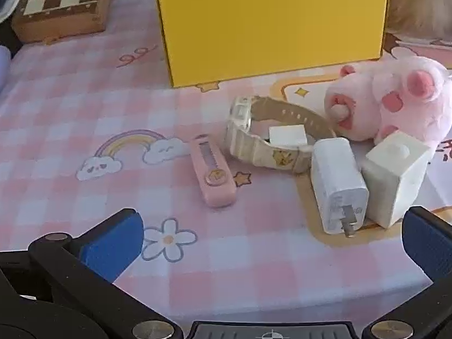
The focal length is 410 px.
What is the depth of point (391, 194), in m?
0.244
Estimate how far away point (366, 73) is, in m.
0.317
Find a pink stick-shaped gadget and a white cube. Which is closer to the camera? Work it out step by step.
Pink stick-shaped gadget: at (212, 171), depth ≈ 29.0 cm
White cube: at (396, 176), depth ≈ 23.8 cm
Comparison: 23.8 < 29.0
Closer to the camera: white cube
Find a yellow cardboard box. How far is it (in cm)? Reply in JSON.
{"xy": [273, 15], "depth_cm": 39.0}
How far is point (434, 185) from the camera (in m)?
0.295
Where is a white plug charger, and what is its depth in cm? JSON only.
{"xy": [339, 192], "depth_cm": 23.9}
